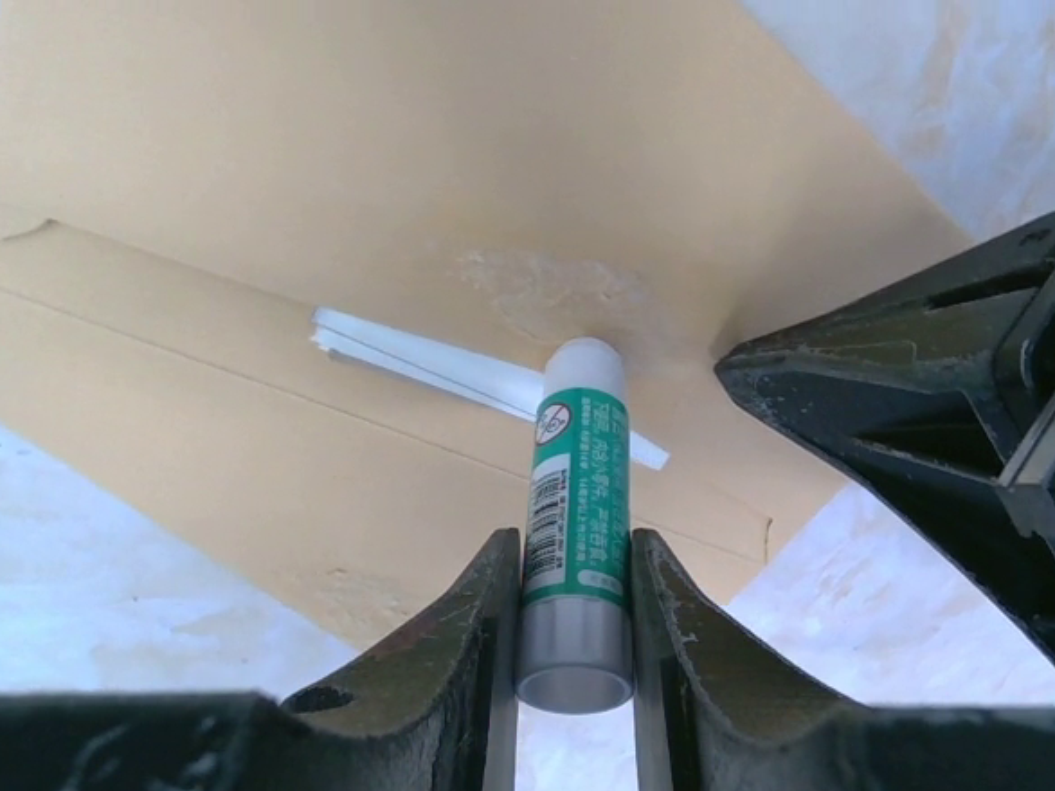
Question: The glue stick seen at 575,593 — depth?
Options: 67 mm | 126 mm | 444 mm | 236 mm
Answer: 126 mm

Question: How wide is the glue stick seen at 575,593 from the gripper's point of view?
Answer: 18 mm

